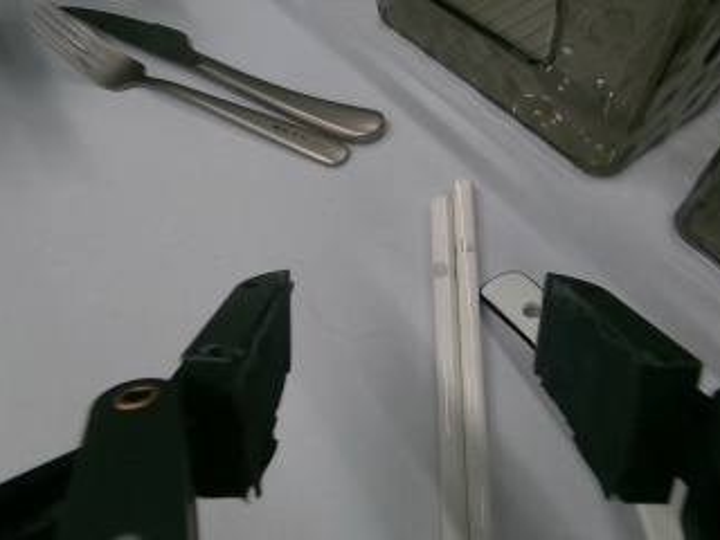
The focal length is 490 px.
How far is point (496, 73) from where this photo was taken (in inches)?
7.65

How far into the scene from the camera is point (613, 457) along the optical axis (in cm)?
7.5

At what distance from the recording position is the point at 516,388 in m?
0.15

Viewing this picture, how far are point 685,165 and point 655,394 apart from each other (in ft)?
0.48

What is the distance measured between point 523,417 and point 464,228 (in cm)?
6.8

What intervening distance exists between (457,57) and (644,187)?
0.09 m

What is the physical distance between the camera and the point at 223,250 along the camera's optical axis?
0.19m

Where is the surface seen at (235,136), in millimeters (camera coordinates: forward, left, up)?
(225, 57, 61)

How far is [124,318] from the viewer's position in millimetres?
185

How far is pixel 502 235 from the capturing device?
177mm

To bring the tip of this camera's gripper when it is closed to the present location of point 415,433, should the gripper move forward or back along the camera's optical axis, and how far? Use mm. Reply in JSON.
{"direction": "forward", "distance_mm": 36}

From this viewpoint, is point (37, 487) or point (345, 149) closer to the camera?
point (37, 487)

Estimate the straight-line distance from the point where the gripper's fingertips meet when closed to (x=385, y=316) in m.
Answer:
0.06

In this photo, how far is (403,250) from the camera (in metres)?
0.18

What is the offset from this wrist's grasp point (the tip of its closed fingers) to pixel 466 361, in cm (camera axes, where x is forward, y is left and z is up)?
(4.3, -2.4, -2.2)

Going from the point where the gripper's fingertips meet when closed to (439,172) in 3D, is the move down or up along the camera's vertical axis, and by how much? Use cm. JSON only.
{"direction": "up", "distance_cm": 4.6}

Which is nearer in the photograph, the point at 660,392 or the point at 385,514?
the point at 660,392

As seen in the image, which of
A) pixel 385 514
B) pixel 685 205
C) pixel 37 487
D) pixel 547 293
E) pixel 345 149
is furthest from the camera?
pixel 345 149

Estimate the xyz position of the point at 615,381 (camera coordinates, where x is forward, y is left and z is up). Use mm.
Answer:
(74, -39, -17)

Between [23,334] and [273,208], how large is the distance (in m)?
0.11

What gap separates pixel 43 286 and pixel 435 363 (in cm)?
16.0

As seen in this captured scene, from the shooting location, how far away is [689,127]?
18.8 cm

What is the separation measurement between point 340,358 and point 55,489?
0.349 ft

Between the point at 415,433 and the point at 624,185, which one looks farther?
the point at 624,185

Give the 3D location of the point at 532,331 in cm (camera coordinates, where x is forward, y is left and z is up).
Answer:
(15.3, -5.4, -1.9)

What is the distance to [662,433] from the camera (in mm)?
70

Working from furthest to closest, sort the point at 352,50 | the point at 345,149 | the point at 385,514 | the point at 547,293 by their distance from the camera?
the point at 352,50 > the point at 345,149 > the point at 385,514 > the point at 547,293
